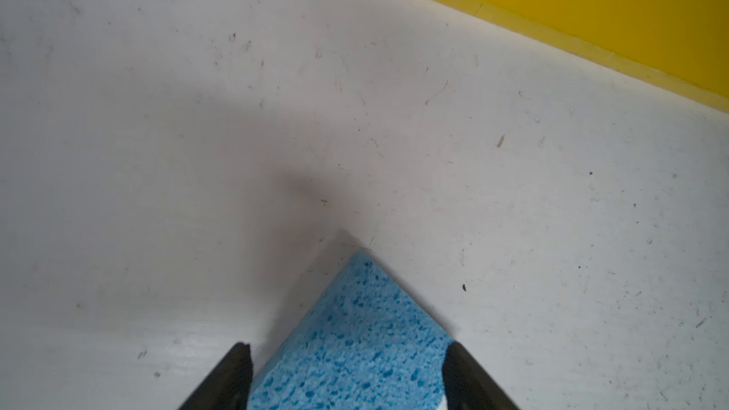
What lateral offset separates the yellow block from the gripper's fingertips, in millimetres? Return JSON. Use signs: + is right. -> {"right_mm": 197}
on the wrist cam picture how far up or down is the light-blue sponge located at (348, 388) from where the fingers aim
Answer in millimetres. Return JSON. Count up as positive. -> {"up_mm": -49}
Robot, how far forward along the tool axis is the light-blue sponge from your fingertips, in millimetres? Return JSON. -> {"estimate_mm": 18}
How far forward is the yellow block, measured from the fingertips along where the gripper points, in millimetres? Return JSON. -> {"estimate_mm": 153}
